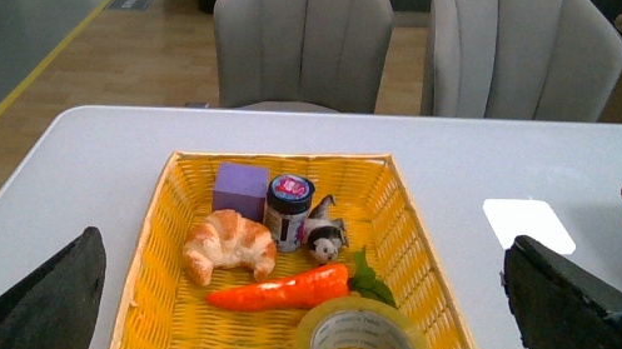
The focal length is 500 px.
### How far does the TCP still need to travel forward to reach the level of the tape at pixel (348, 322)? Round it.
23 cm

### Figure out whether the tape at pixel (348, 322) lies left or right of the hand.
right

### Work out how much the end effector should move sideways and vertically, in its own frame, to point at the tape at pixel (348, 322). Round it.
right by 7 cm / down by 29 cm

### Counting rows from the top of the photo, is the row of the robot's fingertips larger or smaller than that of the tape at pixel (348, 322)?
smaller

